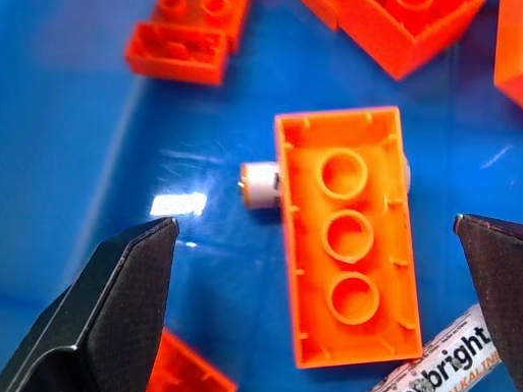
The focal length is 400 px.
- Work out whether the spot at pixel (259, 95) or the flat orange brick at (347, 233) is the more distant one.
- The spot at pixel (259, 95) is deeper.
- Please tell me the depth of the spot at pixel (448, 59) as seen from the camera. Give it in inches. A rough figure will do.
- Depth: 6 in.
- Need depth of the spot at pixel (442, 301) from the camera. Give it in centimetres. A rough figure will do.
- Around 12 cm.
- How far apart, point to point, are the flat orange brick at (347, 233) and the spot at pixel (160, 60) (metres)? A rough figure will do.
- I get 0.08 m.
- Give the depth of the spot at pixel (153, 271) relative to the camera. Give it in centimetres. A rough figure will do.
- It's 9 cm away.
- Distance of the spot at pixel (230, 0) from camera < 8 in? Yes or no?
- Yes.
